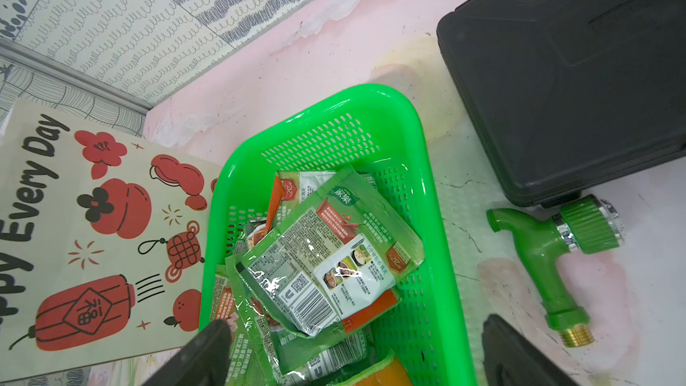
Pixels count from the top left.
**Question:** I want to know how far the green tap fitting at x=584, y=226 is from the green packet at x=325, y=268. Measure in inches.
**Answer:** 8.5 in.

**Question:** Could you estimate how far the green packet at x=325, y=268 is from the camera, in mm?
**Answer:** 270 mm.

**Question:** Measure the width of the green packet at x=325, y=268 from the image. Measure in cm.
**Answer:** 15.5 cm.

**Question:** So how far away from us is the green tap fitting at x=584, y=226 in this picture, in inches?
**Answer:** 7.7 in.

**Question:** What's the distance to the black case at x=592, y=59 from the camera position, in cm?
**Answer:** 19.5 cm.

